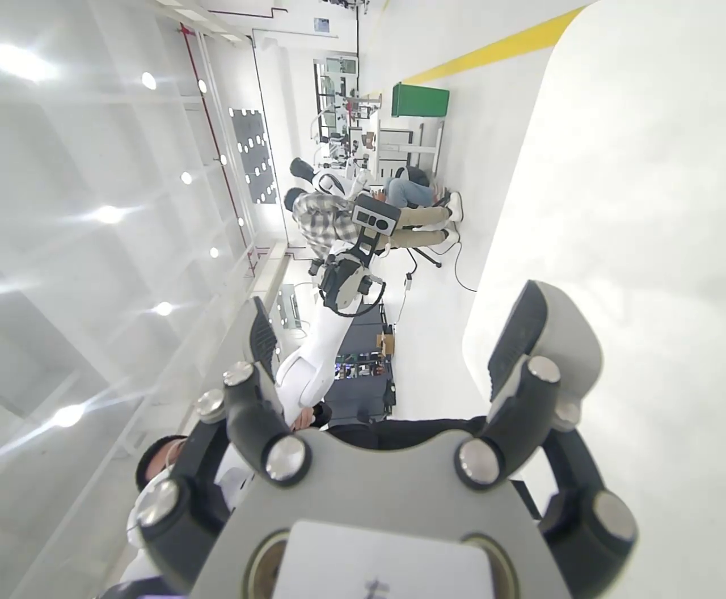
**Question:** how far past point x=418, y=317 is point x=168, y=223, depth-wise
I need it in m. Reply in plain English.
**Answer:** 0.92 m farther.

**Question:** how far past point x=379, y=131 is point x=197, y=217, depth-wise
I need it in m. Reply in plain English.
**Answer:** 2.65 m farther.

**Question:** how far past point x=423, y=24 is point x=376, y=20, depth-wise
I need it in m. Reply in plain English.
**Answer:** 2.43 m farther.

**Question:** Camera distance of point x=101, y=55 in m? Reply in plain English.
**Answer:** About 3.41 m.

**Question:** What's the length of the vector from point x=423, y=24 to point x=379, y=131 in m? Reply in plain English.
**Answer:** Best guess: 1.56 m.

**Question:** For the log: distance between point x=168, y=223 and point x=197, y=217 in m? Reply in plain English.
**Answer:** That's roughly 0.64 m.

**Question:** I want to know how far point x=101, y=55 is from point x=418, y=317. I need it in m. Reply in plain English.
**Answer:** Somewhere around 5.63 m.

